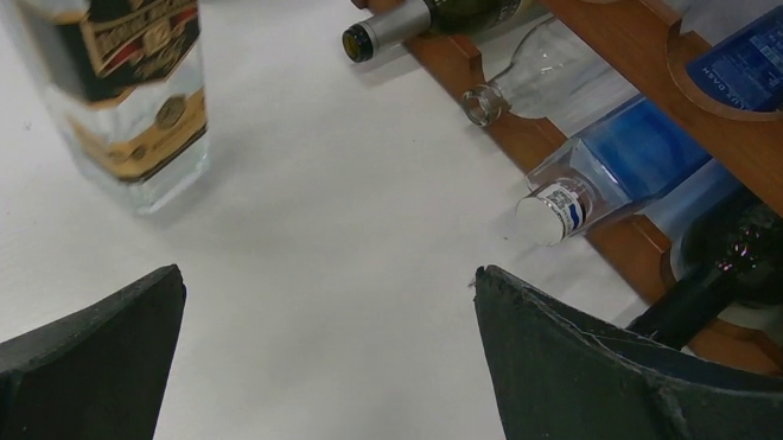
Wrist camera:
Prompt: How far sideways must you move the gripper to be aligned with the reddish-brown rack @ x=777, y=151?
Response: 220 millimetres to the right.

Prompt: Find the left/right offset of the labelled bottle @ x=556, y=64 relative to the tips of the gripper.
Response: 172 millimetres to the right.

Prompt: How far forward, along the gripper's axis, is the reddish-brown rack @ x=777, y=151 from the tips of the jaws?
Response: 102 millimetres.

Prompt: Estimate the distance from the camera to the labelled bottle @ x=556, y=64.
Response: 389 millimetres.

